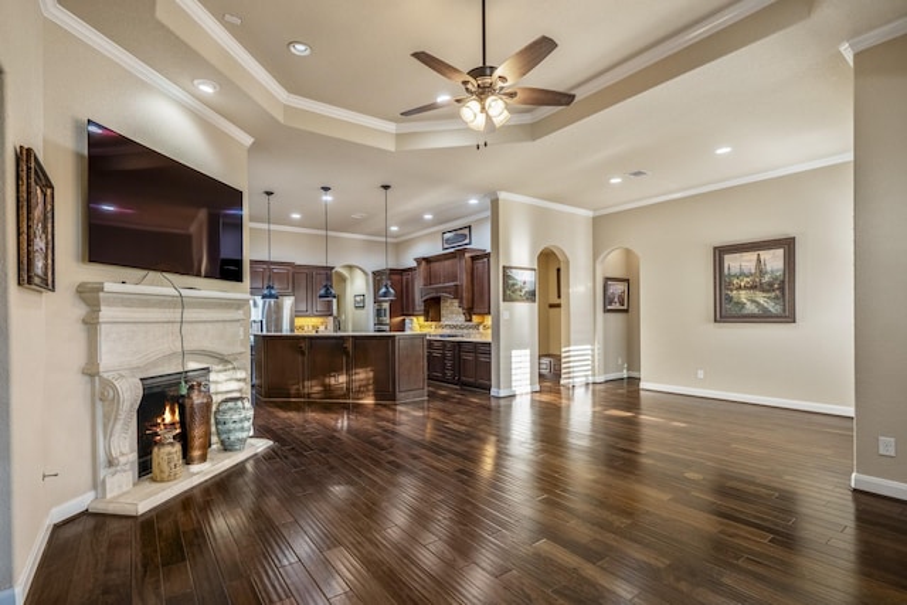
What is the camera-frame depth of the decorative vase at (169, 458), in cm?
316.6
